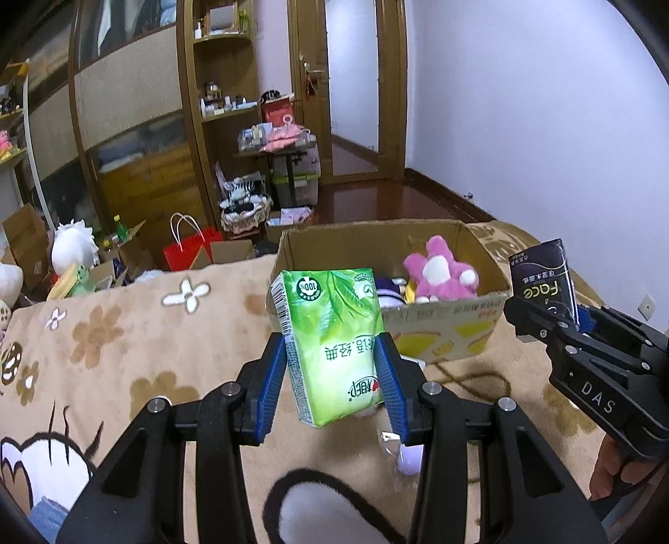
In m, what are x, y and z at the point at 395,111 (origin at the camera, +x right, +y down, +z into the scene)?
(0.510, -1.293, 1.720)

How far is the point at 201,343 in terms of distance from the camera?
0.317 meters

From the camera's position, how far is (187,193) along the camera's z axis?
118.0cm

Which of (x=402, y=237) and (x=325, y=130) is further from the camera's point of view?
(x=325, y=130)

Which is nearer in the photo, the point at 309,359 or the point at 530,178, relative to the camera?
the point at 309,359

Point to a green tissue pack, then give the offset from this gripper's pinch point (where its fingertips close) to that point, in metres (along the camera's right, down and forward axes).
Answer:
(330,339), offset (0.000, -0.006, -0.019)

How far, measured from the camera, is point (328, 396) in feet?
0.345

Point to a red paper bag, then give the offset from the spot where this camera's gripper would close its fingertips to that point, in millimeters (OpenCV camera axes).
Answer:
[187,248], offset (-503, -123, 677)

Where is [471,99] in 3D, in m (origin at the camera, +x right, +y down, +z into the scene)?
(0.858, -1.066, 1.140)

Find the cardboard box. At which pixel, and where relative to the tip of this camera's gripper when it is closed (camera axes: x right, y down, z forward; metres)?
[443,331], offset (0.112, 0.022, 0.106)

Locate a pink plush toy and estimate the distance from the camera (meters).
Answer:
(441, 274), 0.260 meters

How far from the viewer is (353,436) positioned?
0.723ft

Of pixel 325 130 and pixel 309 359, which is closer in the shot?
pixel 309 359

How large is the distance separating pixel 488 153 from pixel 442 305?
1487 mm

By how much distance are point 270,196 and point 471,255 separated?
140.1cm

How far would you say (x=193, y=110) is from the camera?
89.5 cm

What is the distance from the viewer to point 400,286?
0.352 metres

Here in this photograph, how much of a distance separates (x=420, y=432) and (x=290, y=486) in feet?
0.660

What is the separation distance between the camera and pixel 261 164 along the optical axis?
1.412m

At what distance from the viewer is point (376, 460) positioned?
0.650 ft

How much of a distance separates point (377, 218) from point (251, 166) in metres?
0.834
